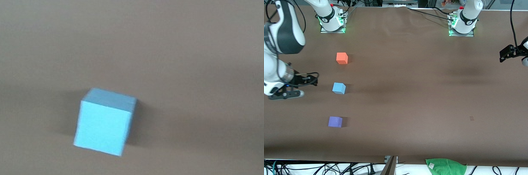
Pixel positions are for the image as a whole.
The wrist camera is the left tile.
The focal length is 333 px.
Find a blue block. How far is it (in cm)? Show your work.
Location: (104, 121)
Edge pixels: (97, 150), (111, 91)
Apparent span = sqrt((111 - 97)^2 + (150 - 91)^2) = 61 px
True span ≈ 7.9 cm
Distance = focal length * true span / apparent span = 333 * 7.9 / 61 = 43.1 cm
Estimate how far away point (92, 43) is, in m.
0.440
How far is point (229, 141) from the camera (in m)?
0.472
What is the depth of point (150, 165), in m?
0.479
